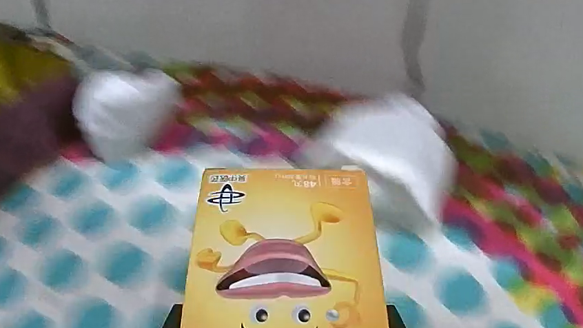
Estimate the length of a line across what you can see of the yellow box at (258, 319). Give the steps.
Real size: about 4.9 cm
Endpoints: (182, 319), (386, 319)
Size in pixels = 386 - 182 = 204 px
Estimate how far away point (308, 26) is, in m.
0.288
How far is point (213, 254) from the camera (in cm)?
10.8
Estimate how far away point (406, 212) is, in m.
0.197
